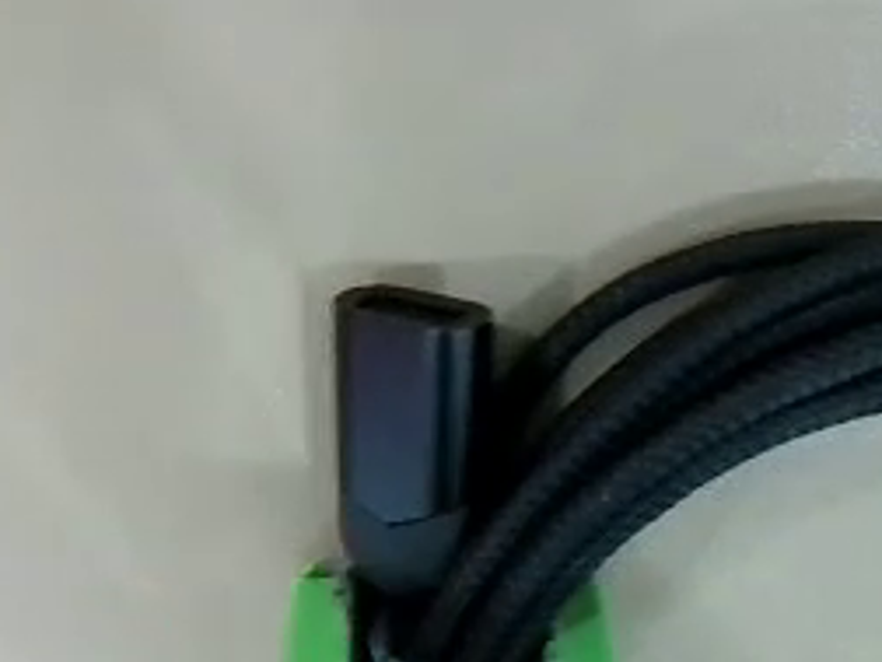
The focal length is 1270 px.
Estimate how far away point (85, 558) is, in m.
0.149
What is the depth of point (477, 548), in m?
0.131
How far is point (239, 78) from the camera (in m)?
0.132
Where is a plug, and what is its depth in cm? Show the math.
Pixel: (397, 408)
Endpoints: (413, 292), (413, 590)
Span in pixels = 590 − 292 = 298 px
Real span ≈ 3.2 cm
Distance from the camera = focal length × real span / span in pixels = 1270 × 3.2 / 298 = 13.6 cm
